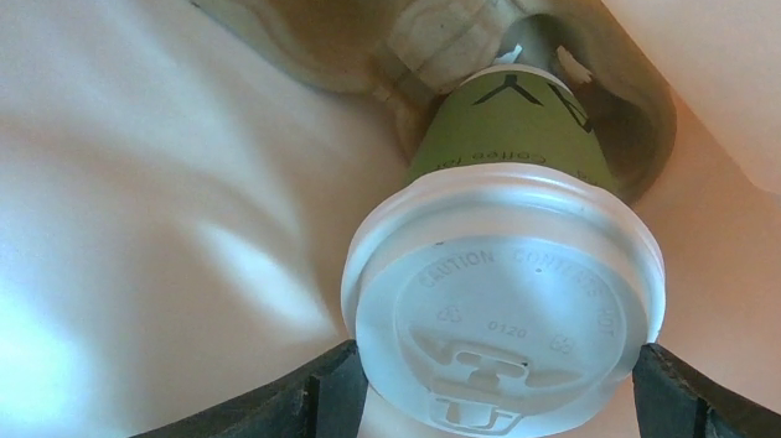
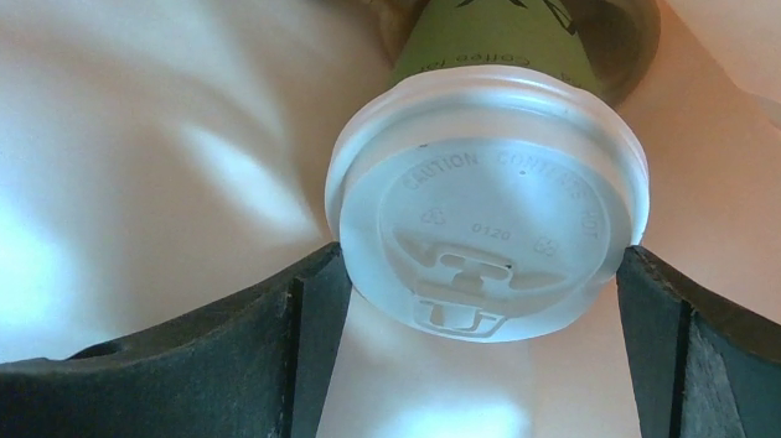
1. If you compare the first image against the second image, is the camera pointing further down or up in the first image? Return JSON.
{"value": "up"}
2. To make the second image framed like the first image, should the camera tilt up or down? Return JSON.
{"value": "up"}
